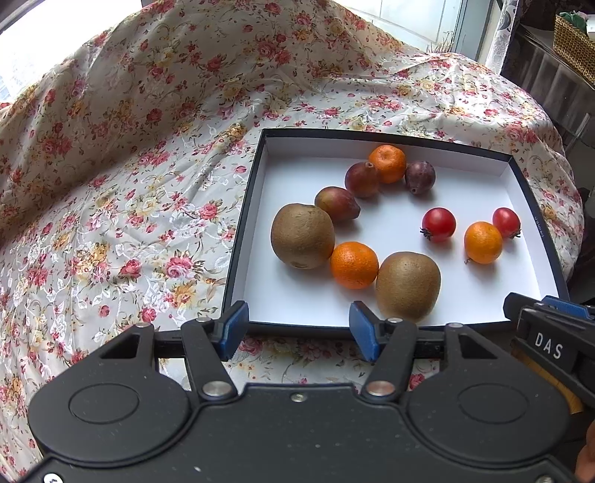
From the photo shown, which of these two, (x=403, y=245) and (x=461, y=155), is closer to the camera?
(x=403, y=245)

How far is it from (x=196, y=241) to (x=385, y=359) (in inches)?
9.06

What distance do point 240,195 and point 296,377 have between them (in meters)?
0.19

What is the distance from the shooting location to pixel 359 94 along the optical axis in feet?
1.35

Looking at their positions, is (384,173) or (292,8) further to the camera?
(292,8)

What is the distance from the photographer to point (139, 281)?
0.24 metres

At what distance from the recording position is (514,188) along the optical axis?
0.883ft

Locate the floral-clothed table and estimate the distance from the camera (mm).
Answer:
(130, 207), 292 mm

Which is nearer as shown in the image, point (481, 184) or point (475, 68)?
point (481, 184)

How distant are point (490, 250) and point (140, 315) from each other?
33.0cm

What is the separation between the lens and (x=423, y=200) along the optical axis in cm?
27.9

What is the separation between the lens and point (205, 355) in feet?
0.24

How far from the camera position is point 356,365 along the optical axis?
199mm

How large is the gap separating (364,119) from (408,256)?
247mm

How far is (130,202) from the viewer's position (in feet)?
0.97

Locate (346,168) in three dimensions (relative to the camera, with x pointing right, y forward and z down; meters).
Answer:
(0.053, 0.305, -0.084)

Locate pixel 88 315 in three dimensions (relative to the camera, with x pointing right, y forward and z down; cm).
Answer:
(-21.8, 21.7, 7.6)

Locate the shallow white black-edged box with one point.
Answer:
(461, 297)

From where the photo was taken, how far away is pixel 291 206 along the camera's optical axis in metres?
0.23
